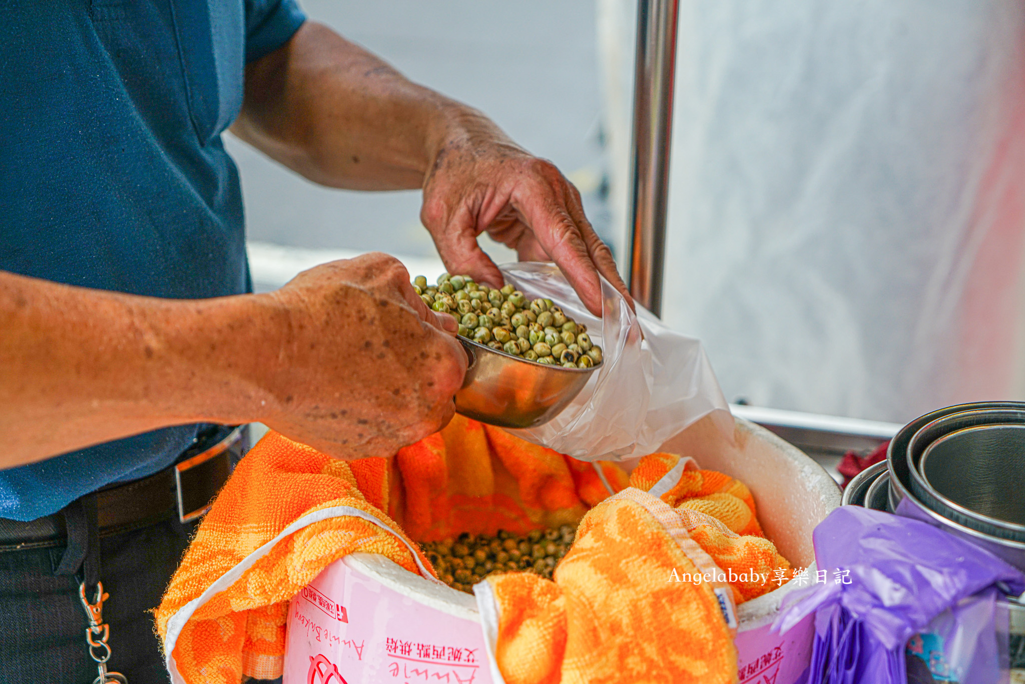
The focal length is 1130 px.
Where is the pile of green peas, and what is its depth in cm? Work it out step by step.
Location: (511, 322)
Edge pixels: (413, 281), (600, 357)
Apparent size = sqrt((600 - 413)^2 + (357 - 281)^2) = 202 px
Real size ≈ 12.2 cm
Distance from the camera = focal length * real size / apparent size = 1130 * 12.2 / 202 = 68.2 cm
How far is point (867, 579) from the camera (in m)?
0.49
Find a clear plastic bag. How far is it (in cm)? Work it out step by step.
Location: (625, 377)
Edge pixels: (517, 265), (676, 433)
Apparent size = sqrt((676 - 517)^2 + (433 - 265)^2) = 231 px
Real size ≈ 14.6 cm
Distance from the camera = focal length * real size / apparent size = 1130 * 14.6 / 231 = 71.4 cm
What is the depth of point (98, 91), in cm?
63.1
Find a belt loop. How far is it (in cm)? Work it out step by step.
Location: (82, 541)
Edge pixels: (82, 496), (89, 588)
Apparent size = sqrt((89 - 82)^2 + (588 - 496)^2) = 92 px
Real size ≈ 5.3 cm
Distance from the camera = focal length * real size / apparent size = 1130 * 5.3 / 92 = 65.1 cm
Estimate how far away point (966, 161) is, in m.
0.99
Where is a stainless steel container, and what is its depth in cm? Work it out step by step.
Location: (515, 388)
Edge pixels: (462, 385), (579, 392)
Apparent size = sqrt((579 - 462)^2 + (392 - 385)^2) = 117 px
Real size ≈ 6.7 cm
Distance from the camera = focal length * real size / apparent size = 1130 * 6.7 / 117 = 64.7 cm
